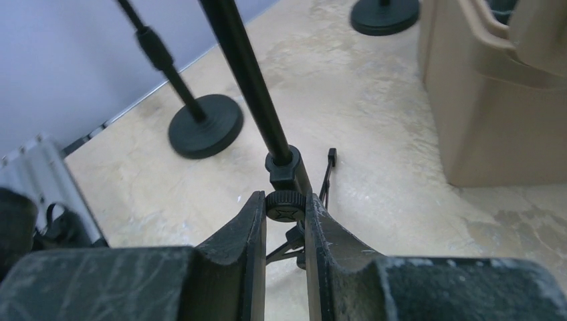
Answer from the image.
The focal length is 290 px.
The stand at (205,126) stays put; to reach it, must the black pole at (268,128) move farther from the camera or closer to it?
Answer:
Farther.
Please indicate whether the gripper jaws are to the right or left of the stand at (205,126) in the image.
Answer:
Right.
Is the black pole at (268,128) within 2 cm of where the gripper's forward line would pass? True or false?
Answer:
False.
